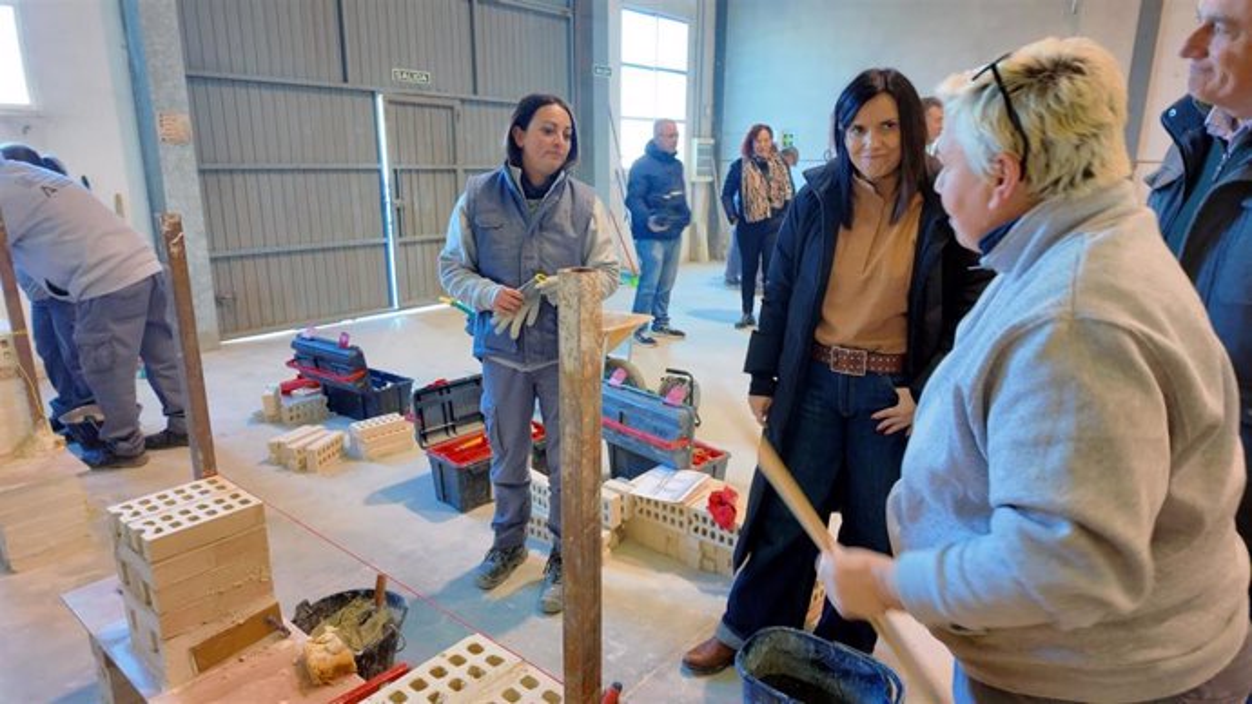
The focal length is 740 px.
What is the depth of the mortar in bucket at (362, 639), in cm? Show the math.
Edge pixels: (291, 618), (405, 618)
Actual span ≈ 29.5 cm
Span in the image = 405 − 291 = 114 px
Distance = focal length × actual span ÷ span in the image = 740 × 29.5 ÷ 114 = 191.5 cm
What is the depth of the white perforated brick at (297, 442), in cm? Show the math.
Edge pixels: (268, 455), (327, 433)
Actual span ≈ 29.0 cm
Span in the image = √((327 − 268)² + (455 − 433)²) = 63 px
Distance = focal length × actual span ÷ span in the image = 740 × 29.0 ÷ 63 = 340.6 cm
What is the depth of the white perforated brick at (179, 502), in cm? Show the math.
Edge pixels: (108, 524), (236, 487)
Actual span ≈ 29.9 cm
Span in the image = √((236 − 108)² + (524 − 487)²) = 133 px
Distance = focal length × actual span ÷ span in the image = 740 × 29.9 ÷ 133 = 166.4 cm
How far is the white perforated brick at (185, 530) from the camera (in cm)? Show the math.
Edge pixels: (127, 545), (261, 501)
Actual span ≈ 29.2 cm
Span in the image = √((261 − 127)² + (545 − 501)²) = 141 px
Distance = focal length × actual span ÷ span in the image = 740 × 29.2 ÷ 141 = 153.2 cm
